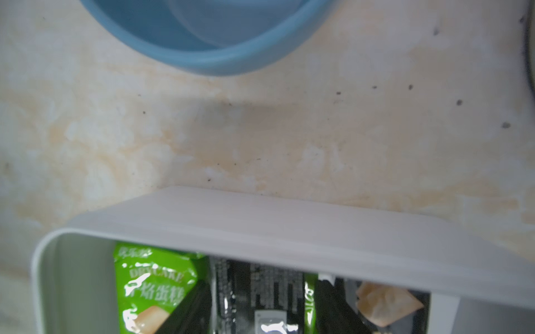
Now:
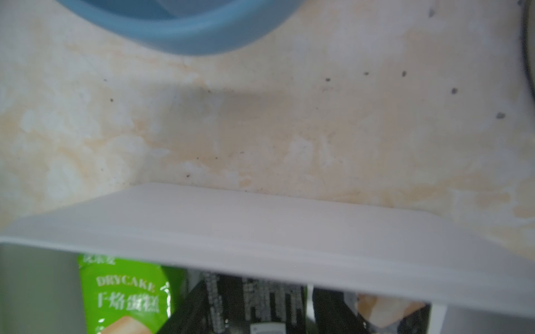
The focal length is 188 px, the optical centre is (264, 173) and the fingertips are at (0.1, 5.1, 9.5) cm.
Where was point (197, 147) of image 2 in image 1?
[218, 154]
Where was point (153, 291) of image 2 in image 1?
[180, 282]
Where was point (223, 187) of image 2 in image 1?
[240, 190]
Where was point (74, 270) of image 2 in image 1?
[110, 263]
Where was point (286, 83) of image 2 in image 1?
[300, 97]
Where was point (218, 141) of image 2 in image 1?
[237, 149]
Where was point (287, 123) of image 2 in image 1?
[300, 132]
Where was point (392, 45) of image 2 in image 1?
[399, 61]
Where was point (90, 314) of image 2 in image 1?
[123, 303]
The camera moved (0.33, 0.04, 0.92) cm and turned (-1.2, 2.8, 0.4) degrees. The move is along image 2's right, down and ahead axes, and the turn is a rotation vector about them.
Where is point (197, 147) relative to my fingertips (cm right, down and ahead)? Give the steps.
Same point in image 1: (218, 154)
Lens distortion: small
Without the rotation = (218, 154) rotated by (1.2, -2.8, -0.4) degrees = (208, 150)
Parallax in x = 208 - 197 = 11 px
Pixels from centre = 208 - 264 = -56 px
Depth = (focal length * move right - pixels from centre * move ahead) / parallax = (188 * 0.33 - (-56) * 0.92) / 11 = (62.04 - (-51.52)) / 11 = 113.56 / 11 = 10.3 cm
Right of the camera = (x - centre x) * depth / focal length = (197 - 264) * 10.3 / 188 = -3.7 cm
Down from the camera = (y - centre y) * depth / focal length = (147 - 173) * 10.3 / 188 = -1.4 cm
Offset = (right, down, depth) - fingertips = (-3.7, -1.4, 10.3) - (0.1, 5.1, 9.5) = (-3.8, -6.5, 0.8) cm
Between the fingers? no
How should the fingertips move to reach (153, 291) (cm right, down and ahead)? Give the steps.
Same point in image 1: (180, 282)
Lens distortion: small
Without the rotation = (180, 282) rotated by (1.2, -2.8, -0.4) degrees = (171, 280)
Parallax in x = 171 - 153 = 18 px
Pixels from centre = 171 - 264 = -93 px
Depth = (focal length * move right - pixels from centre * move ahead) / parallax = (188 * 0.33 - (-93) * 0.92) / 18 = (62.04 - (-85.56)) / 18 = 147.6 / 18 = 8.2 cm
Right of the camera ~ -4.9 cm
Down from the camera ~ 4.8 cm
Offset = (right, down, depth) - fingertips = (-4.9, 4.8, 8.2) - (0.1, 5.1, 9.5) = (-5.0, -0.3, -1.3) cm
Between the fingers? maybe
